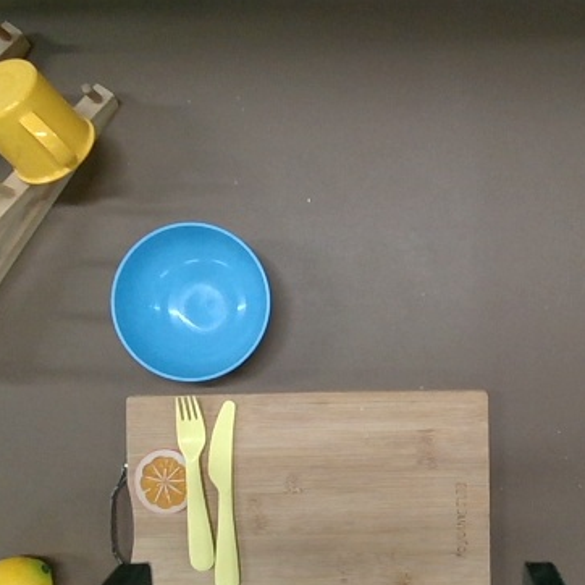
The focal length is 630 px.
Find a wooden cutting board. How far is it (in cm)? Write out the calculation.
Location: (340, 511)
Edge pixels: (134, 527), (490, 519)
Apparent span = √((490 − 134)² + (527 − 519)²) = 356 px
Actual span ≈ 32.3 cm
Distance from the camera = focal length × actual span ÷ apparent span = 630 × 32.3 ÷ 356 = 57.2 cm
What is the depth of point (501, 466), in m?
0.58
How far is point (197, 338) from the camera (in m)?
0.57
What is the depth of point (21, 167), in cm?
50.4
